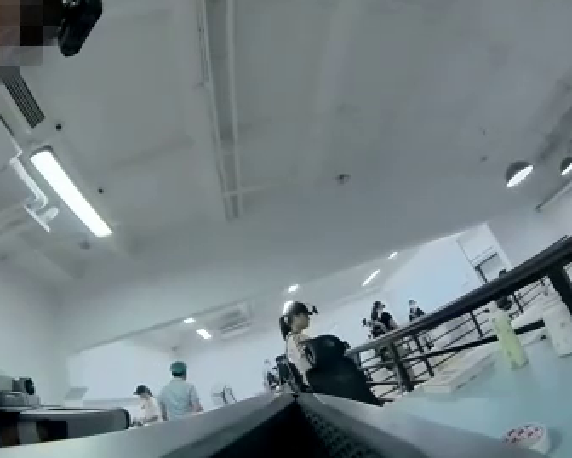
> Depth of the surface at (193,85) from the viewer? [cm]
210.1 centimeters
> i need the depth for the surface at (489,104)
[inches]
134.0 inches
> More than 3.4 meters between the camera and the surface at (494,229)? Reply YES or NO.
YES
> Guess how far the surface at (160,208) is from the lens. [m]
3.200 meters
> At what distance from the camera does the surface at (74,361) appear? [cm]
274.6 centimeters
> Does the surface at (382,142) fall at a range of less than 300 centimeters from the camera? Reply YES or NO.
NO
